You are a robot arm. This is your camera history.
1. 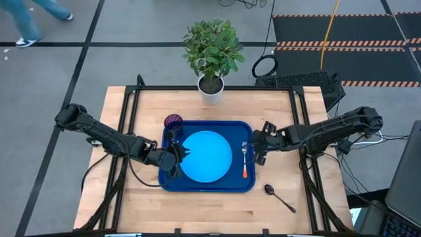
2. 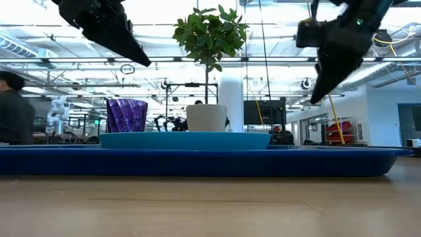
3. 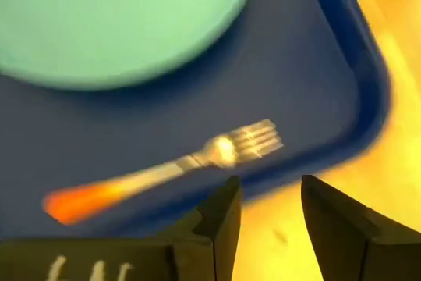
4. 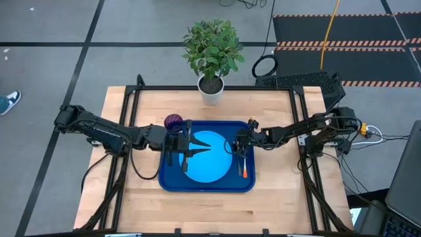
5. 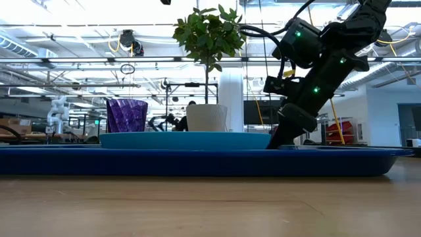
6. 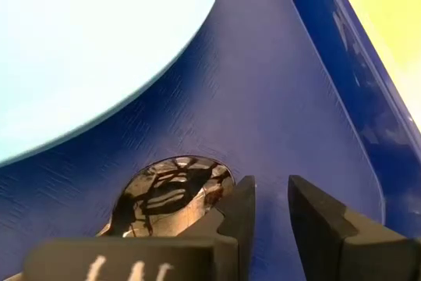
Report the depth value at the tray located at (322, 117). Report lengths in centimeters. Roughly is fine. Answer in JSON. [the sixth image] {"estimate_cm": 15}
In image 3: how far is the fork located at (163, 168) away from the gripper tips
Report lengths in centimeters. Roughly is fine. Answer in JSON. {"estimate_cm": 11}
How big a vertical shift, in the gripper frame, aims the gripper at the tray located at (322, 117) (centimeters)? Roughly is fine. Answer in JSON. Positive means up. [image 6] {"up_cm": 2}
